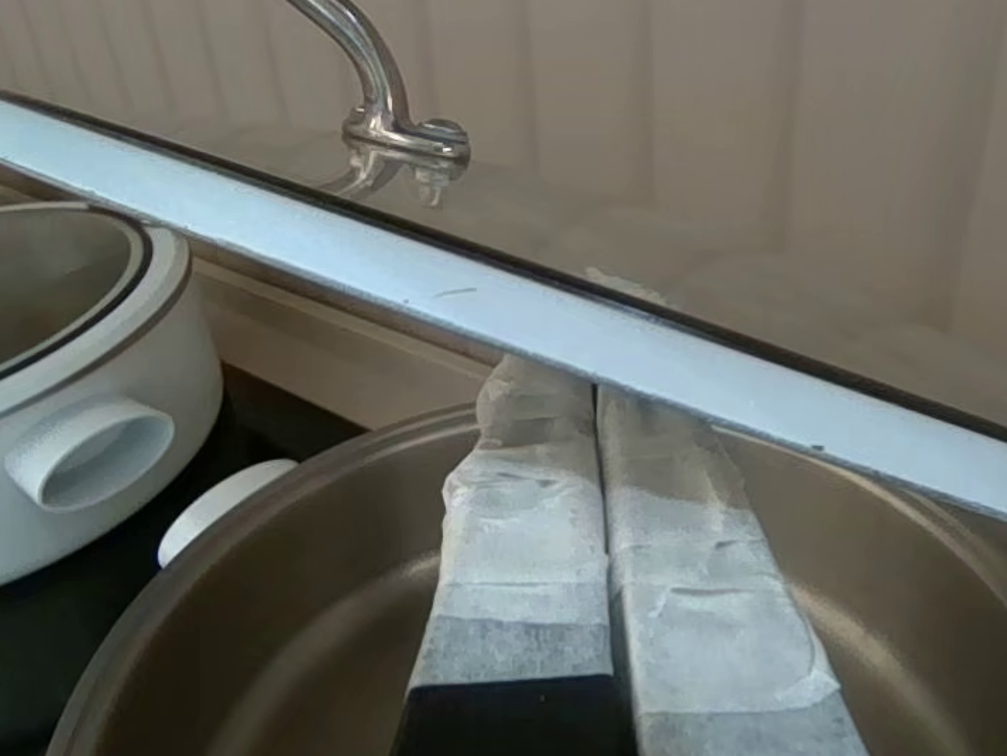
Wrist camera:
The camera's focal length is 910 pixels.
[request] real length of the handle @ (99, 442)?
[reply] about 0.079 m
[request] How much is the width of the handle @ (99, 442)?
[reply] about 0.052 m
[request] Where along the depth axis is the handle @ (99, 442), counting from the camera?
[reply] about 0.493 m
